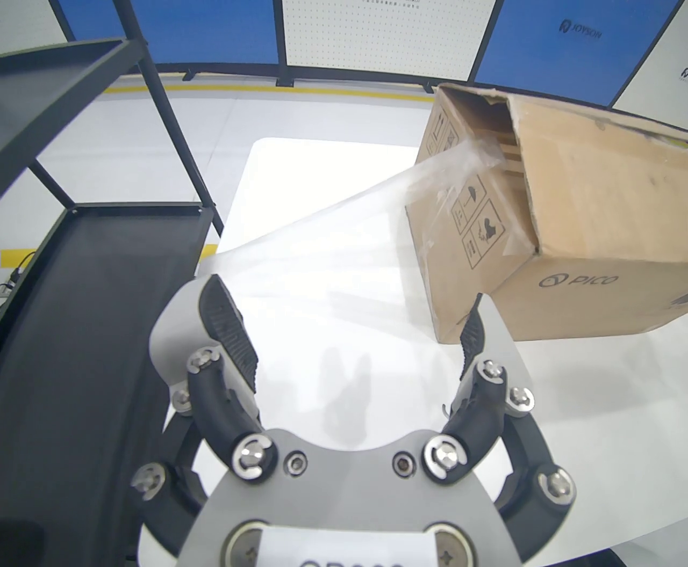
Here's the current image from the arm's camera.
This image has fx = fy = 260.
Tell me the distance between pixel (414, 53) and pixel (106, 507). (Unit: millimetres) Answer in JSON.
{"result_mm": 2650}
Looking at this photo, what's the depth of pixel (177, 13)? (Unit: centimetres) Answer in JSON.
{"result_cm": 150.0}
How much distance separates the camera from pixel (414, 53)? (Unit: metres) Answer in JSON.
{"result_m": 1.831}
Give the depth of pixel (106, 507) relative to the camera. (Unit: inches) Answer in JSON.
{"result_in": 11.8}
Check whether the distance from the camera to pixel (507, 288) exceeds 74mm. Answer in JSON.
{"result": true}
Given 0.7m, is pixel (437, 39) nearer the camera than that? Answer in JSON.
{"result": false}
